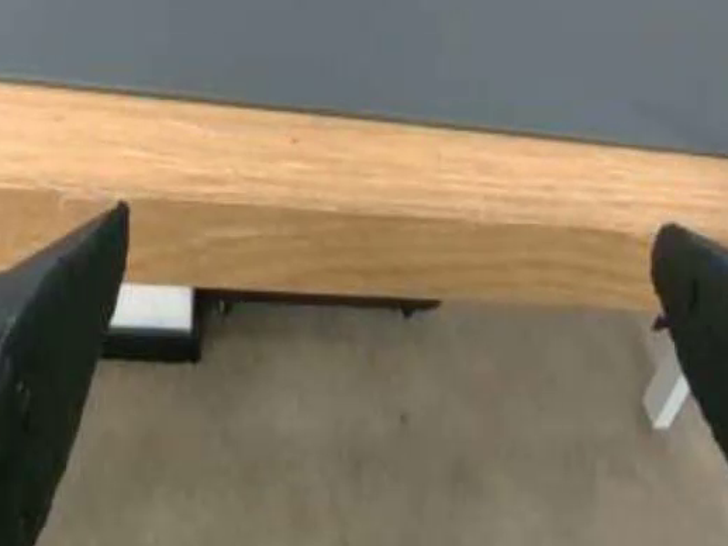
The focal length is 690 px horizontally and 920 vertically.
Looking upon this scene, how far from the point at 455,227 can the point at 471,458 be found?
0.849 metres

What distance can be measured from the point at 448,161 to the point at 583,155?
4.1cm

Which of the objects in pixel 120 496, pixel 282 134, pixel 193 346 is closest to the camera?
pixel 282 134

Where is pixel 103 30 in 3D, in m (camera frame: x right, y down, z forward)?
(-0.076, -0.053, 0.197)

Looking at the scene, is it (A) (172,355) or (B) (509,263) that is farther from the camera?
(A) (172,355)

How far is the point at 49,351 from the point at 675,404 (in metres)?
1.109

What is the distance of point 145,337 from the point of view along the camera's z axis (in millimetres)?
1020

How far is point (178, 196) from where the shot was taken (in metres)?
0.158

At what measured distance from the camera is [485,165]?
0.608ft

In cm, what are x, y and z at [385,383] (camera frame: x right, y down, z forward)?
(3.1, 12.5, 105.1)

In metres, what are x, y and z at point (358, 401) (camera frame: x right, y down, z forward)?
(-0.009, 0.142, 1.020)

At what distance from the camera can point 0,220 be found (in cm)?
15.4

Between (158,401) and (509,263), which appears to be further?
(158,401)

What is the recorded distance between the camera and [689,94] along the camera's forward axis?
0.227 m

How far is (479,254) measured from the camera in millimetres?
176

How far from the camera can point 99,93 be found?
0.178m

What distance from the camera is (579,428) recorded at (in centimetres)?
104.4

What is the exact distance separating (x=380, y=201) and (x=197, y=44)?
72mm

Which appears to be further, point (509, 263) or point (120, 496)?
point (120, 496)

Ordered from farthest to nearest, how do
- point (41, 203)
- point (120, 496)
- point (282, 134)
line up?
1. point (120, 496)
2. point (282, 134)
3. point (41, 203)

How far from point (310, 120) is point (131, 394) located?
86.8 centimetres

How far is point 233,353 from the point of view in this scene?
104.8 centimetres

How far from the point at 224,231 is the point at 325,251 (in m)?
0.025
